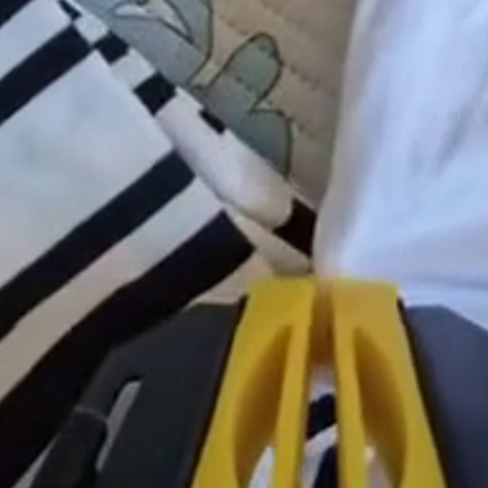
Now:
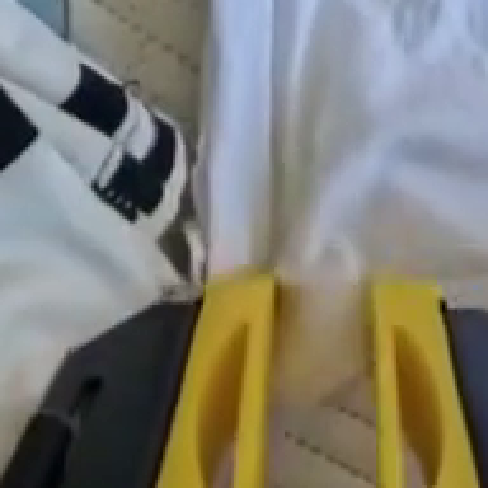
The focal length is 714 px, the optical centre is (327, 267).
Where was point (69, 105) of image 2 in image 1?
[281, 230]
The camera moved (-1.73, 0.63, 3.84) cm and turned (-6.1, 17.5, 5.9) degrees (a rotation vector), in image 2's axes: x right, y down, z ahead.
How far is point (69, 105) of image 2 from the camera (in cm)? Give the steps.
In image 1: (281, 230)
Lens distortion: too large to triangulate
Depth by eye ≈ 12.4 cm
